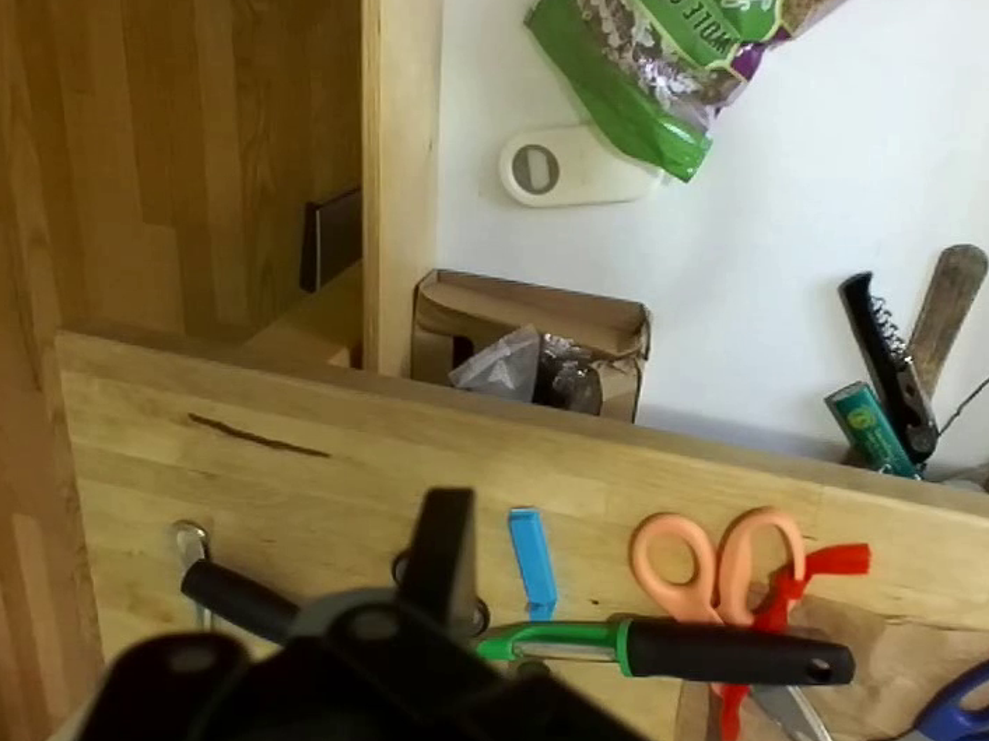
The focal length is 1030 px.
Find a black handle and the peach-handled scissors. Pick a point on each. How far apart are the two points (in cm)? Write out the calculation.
Black handle: at (679, 652), depth: about 51.6 cm
Peach-handled scissors: at (704, 599), depth: about 51.8 cm
Difference in the image plane: about 2.9 cm
Depth difference = 51.8 - 51.6 = 0.2 cm
Straight-line distance = sqrt(difference in the image plane^2 + depth difference^2) = sqrt(2.9^2 + 0.2^2) = 2.9 cm
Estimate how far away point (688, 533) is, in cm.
50.8
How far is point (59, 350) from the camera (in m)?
0.575
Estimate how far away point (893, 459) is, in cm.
65.8
